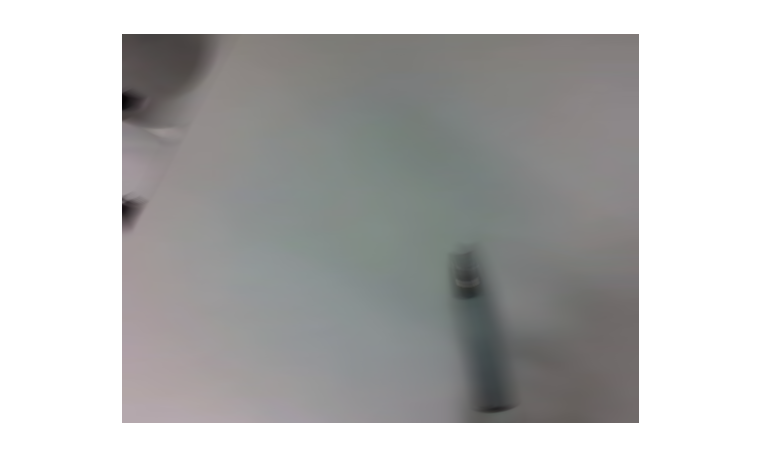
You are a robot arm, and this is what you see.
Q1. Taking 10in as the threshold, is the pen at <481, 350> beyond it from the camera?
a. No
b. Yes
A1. a.

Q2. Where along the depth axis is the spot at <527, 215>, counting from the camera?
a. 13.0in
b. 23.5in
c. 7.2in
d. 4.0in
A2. c.

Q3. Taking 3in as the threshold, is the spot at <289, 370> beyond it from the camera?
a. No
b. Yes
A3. b.

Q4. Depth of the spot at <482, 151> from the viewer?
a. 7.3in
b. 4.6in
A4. a.

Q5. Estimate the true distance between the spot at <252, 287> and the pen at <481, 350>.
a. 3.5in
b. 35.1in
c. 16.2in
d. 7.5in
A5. a.

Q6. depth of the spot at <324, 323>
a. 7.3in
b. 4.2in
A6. a.

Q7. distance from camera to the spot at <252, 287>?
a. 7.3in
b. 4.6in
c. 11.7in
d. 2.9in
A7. a.

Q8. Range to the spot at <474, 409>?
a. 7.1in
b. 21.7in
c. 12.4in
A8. a.

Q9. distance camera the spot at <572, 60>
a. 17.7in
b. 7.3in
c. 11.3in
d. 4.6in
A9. b.

